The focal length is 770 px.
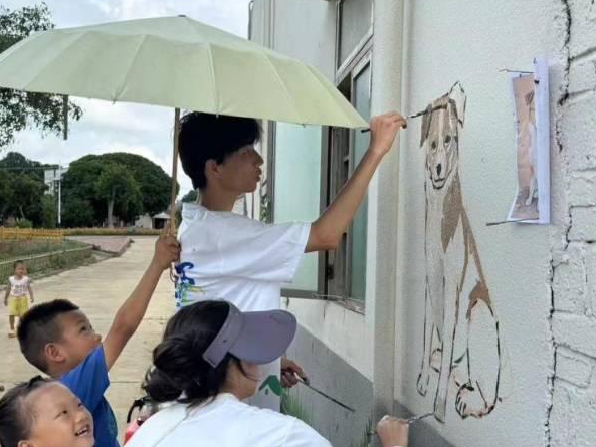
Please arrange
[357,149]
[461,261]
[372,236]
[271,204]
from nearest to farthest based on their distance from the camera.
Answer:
[461,261], [372,236], [357,149], [271,204]

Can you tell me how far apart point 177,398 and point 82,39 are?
4.08 feet

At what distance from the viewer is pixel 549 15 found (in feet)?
5.96

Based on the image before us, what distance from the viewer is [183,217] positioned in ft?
8.17

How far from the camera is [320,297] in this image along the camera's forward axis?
4.48 meters

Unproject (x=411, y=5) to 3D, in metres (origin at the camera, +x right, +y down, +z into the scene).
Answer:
(0.42, -0.82, 2.93)

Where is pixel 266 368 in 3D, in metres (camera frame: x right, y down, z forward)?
(-0.10, 0.48, 2.53)

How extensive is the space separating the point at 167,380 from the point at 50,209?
63526 millimetres

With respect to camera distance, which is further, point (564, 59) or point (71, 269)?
point (71, 269)

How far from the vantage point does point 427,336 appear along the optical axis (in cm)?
264

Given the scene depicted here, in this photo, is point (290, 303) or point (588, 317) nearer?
point (588, 317)

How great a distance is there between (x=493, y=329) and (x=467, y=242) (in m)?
0.30

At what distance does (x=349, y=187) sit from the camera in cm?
237

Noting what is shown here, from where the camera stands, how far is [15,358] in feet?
31.1

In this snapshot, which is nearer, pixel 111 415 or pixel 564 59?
pixel 564 59

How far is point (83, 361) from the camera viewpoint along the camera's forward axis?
2.46 m

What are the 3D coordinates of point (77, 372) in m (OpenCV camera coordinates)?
(-0.68, 0.46, 2.36)

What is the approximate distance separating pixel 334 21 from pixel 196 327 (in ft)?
11.0

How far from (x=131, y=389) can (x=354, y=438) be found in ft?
15.3

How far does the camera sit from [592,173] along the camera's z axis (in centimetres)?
158

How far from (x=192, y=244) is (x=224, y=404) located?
810 mm

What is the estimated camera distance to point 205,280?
2.47 m

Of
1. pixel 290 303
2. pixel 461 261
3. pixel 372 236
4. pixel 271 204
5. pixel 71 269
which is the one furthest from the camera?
pixel 71 269
